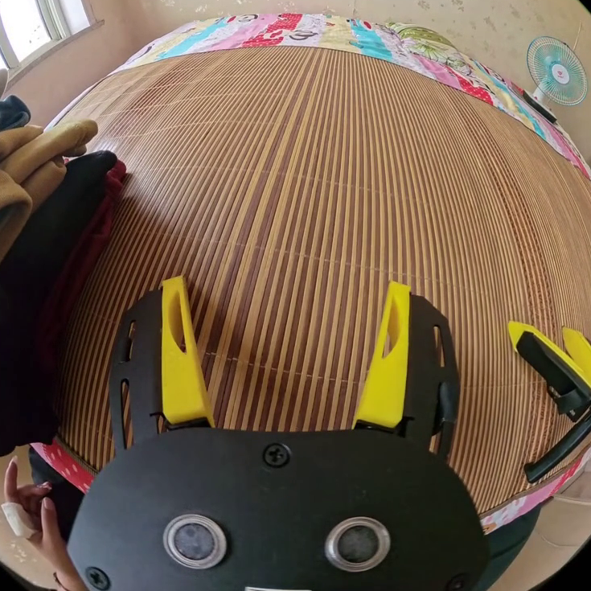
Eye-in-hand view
Which has the larger distance to the camera, the surface at (104, 312) or the surface at (197, 168)?
the surface at (197, 168)

What's the distance from my viewpoint to the surface at (193, 294)? No need to be exact. Spell it out.
sixteen centimetres

Based on this photo, what's the distance between the surface at (404, 256) and the surface at (104, 312)? No need to be exact. Spell it out.
twenty-six centimetres

